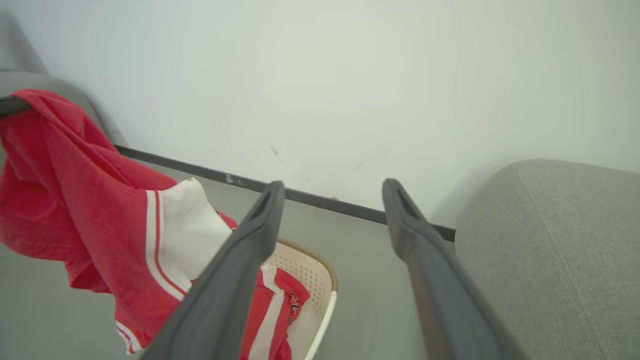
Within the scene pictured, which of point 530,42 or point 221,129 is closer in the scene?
point 530,42

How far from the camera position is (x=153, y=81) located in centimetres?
75.6

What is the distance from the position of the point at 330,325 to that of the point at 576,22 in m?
0.688

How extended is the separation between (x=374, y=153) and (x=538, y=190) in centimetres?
33.7

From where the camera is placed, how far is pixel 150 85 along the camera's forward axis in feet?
2.529

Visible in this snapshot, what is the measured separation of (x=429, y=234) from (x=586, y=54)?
538 mm

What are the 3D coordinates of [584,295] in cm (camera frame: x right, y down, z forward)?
(25.9, 11.7, 22.9)

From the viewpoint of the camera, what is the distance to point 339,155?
0.671m

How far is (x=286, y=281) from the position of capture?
54.6 cm

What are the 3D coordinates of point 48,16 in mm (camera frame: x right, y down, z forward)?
(-891, -526, 752)

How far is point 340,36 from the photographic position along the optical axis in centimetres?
49.9

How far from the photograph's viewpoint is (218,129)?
77.6cm

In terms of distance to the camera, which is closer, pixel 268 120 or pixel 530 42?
pixel 530 42

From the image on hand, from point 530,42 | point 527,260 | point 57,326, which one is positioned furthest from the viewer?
point 57,326

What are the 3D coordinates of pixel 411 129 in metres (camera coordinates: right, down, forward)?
(0.204, -0.107, 0.557)

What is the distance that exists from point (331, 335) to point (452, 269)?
21.20 inches

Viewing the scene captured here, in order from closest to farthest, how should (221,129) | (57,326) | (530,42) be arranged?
(530,42), (57,326), (221,129)

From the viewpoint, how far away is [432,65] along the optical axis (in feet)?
1.541

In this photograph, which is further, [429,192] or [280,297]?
[429,192]

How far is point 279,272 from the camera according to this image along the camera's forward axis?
55.3 cm

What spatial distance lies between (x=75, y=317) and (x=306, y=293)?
0.513 m

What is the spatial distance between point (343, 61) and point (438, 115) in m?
0.228

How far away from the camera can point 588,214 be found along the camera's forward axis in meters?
0.292
